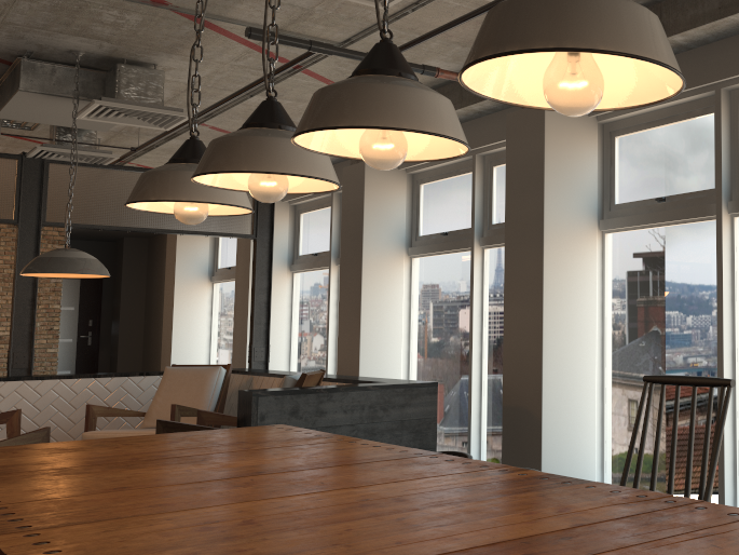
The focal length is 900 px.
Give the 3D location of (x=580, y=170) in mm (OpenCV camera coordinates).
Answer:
(1370, -727, 6018)

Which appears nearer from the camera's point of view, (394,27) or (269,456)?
(269,456)

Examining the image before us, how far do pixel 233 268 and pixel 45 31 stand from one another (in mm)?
6459

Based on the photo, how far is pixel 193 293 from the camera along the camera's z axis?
44.5 ft

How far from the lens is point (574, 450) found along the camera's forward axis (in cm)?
589

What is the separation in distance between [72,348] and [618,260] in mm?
12267

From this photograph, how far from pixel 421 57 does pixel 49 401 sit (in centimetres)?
427

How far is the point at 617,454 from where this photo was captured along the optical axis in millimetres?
5909

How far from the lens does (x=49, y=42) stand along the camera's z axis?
7.04 metres

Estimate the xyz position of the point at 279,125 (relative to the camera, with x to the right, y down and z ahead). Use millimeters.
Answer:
(-219, -398, 2564)

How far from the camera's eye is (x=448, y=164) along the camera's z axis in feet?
26.5

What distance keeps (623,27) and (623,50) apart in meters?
0.04

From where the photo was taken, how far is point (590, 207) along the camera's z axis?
6039 millimetres

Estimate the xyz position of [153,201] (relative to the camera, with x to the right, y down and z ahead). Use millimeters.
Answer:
(-602, -231, 3060)

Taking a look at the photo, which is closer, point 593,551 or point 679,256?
point 593,551

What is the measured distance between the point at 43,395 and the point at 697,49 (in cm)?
605

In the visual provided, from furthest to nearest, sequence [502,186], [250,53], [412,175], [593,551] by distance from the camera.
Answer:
1. [412,175]
2. [502,186]
3. [250,53]
4. [593,551]

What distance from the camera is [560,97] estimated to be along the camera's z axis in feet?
4.54

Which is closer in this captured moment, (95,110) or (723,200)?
(723,200)

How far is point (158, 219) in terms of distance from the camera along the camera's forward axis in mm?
9796

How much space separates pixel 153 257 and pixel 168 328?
8.34ft

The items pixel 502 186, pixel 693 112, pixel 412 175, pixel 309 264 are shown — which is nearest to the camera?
pixel 693 112

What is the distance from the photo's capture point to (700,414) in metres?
5.21
